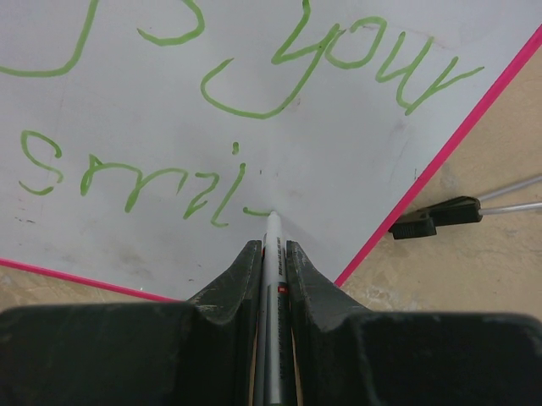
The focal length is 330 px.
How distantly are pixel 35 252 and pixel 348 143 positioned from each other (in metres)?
0.206

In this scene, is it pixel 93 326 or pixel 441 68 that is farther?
pixel 441 68

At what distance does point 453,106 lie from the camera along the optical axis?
155 millimetres

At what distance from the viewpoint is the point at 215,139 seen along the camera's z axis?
0.165 metres

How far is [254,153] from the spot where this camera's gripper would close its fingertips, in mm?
52

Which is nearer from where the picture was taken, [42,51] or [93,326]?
[93,326]

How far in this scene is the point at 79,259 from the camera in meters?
0.216

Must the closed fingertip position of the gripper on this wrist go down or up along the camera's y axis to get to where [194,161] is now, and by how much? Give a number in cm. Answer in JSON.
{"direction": "up", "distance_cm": 4.2}

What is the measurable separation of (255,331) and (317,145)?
3.93 inches

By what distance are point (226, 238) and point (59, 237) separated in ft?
0.340

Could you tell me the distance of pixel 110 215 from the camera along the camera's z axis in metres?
0.194

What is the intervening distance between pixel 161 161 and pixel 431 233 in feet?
0.638

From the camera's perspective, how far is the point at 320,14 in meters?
0.132

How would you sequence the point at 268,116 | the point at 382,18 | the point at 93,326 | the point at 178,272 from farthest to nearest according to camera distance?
the point at 178,272
the point at 268,116
the point at 382,18
the point at 93,326

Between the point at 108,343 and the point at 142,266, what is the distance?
8.05 inches

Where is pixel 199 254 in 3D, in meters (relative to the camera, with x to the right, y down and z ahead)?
(-0.050, 0.029, 0.214)

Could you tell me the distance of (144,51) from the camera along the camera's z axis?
140mm

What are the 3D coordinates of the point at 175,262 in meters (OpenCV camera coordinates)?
(-0.067, 0.036, 0.219)

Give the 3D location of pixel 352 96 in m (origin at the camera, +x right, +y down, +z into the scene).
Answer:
(0.034, -0.052, 0.152)

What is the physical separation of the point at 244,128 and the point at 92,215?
107 millimetres

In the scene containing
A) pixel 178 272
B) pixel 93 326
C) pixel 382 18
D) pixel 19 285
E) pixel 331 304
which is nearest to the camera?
pixel 93 326

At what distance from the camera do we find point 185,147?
168 millimetres

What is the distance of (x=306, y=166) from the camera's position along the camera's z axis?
175 millimetres

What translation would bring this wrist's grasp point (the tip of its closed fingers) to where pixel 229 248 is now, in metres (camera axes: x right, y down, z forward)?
(-0.029, 0.007, 0.061)

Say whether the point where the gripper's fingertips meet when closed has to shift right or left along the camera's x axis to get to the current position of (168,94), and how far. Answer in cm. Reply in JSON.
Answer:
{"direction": "left", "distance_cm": 4.9}

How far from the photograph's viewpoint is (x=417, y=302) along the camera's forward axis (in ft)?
0.919
